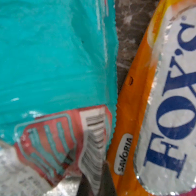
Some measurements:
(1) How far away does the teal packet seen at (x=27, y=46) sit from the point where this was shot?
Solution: ~2.6 inches.
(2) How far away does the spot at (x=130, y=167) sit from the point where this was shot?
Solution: ~3.9 inches.
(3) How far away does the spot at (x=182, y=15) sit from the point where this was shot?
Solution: ~3.3 inches.
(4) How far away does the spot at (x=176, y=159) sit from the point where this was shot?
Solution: ~3.5 inches.
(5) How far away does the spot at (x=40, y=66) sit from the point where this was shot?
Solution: ~2.6 inches.
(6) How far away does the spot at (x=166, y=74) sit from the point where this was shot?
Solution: ~3.4 inches.
